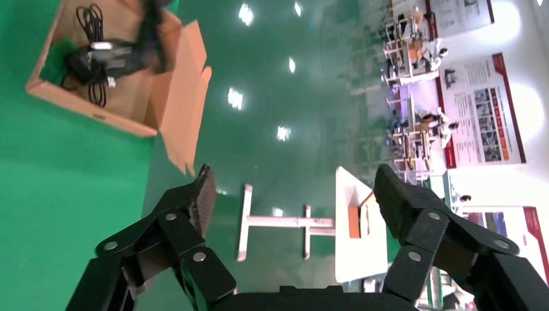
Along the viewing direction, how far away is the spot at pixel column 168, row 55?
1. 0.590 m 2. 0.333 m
1. 0.590 m
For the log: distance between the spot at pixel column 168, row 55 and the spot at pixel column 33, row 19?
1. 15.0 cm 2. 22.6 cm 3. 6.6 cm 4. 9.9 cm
2. 22.6 cm
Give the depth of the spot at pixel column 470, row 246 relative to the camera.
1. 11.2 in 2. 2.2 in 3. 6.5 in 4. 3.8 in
4. 3.8 in
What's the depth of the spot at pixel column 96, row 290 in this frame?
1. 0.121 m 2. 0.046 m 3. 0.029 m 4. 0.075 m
4. 0.075 m
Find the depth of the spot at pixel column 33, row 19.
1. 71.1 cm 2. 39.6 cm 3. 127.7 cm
2. 39.6 cm
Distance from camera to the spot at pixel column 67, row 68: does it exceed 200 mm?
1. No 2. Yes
2. Yes
